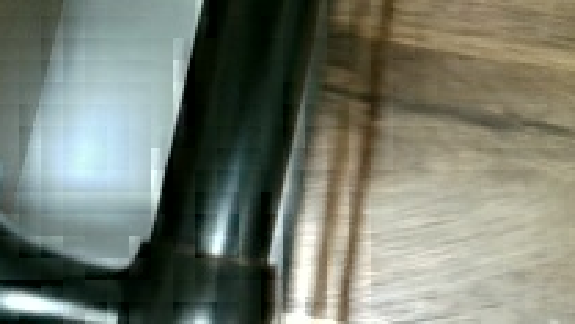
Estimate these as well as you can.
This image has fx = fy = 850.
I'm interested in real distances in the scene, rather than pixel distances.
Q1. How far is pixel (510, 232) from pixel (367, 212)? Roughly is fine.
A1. It comes to 4 centimeters.

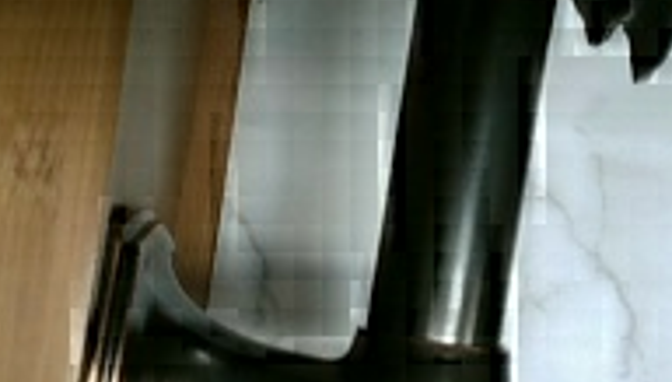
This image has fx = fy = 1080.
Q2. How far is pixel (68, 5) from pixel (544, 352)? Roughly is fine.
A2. It comes to 16 centimeters.

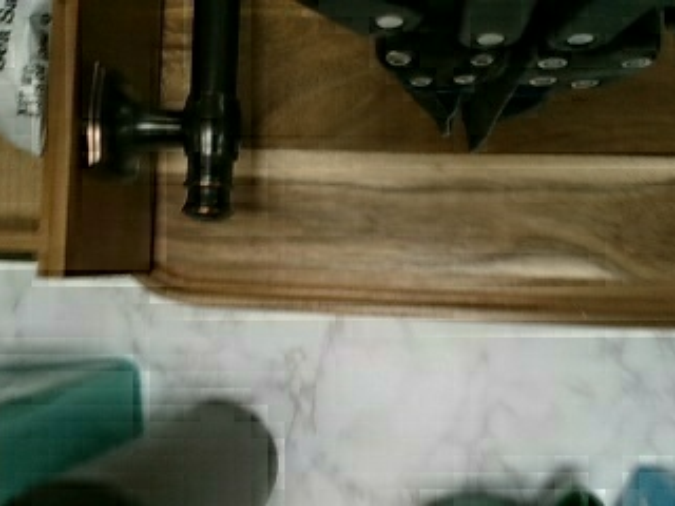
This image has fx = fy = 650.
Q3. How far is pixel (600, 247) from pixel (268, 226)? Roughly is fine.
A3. It comes to 18 centimeters.

